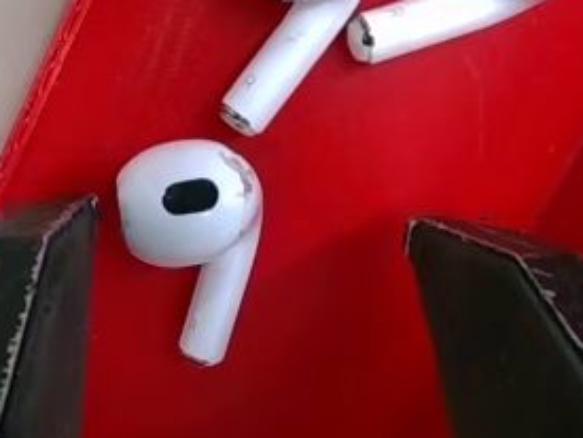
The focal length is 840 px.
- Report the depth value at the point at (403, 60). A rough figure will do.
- Somewhere near 11 centimeters.
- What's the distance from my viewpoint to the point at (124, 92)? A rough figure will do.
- The depth is 10 centimeters.
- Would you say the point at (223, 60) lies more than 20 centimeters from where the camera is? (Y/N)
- N.
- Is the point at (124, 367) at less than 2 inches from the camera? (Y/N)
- N.
